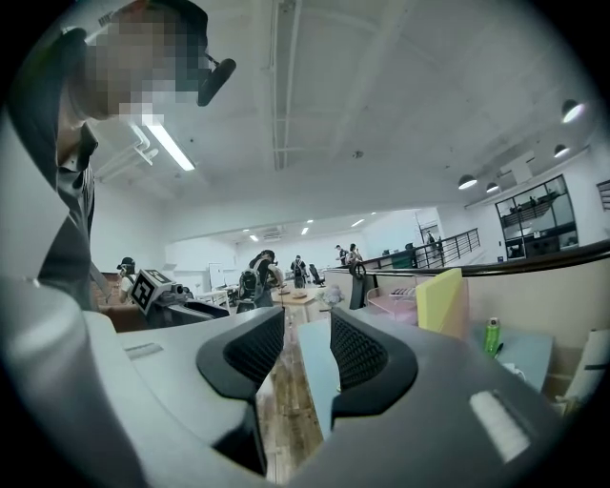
**What's the range from the camera to the surface at (299,209)?**
approx. 3.12 m

**From where this photo was taken, how far away is the surface at (257,300)?**
approx. 1.73 m

**Would the surface at (382,127) be farther from the viewpoint than the surface at (185,184)?**
no

**Depth reading at the surface at (268,118)?**
approx. 1.81 m

**Tell me how far it is between the surface at (257,300) and the surface at (299,209).**
approx. 2.07 m

